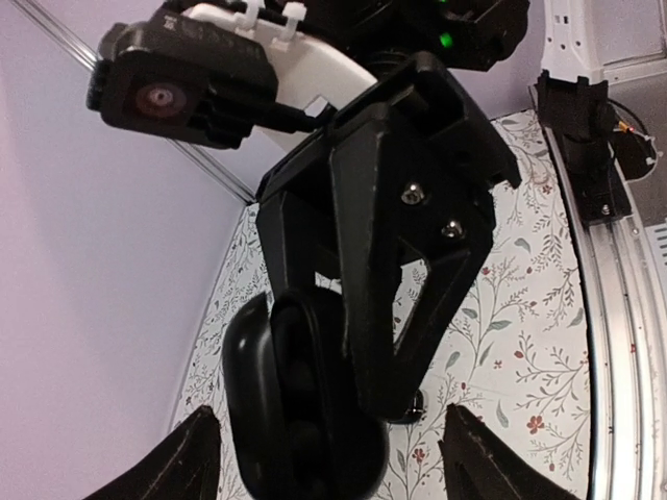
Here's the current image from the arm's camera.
Answer this for the image: the spot at x=268, y=331 closer to the camera than the spot at x=557, y=260? Answer yes or no.

yes

If I'm looking through this camera, how far away is the spot at x=473, y=153 in centimeters?

11.1 centimetres

What is the distance between the camera and the spot at x=348, y=425 in centimeters?

8.2 centimetres

depth of the spot at x=519, y=366
Measure in centimeters.

32.8 centimetres

Is the spot at x=318, y=94 in excess of 30 centimetres from the lens? Answer yes or no.

no

depth from camera for the spot at x=191, y=401
Measure in centimeters.

61.6 centimetres

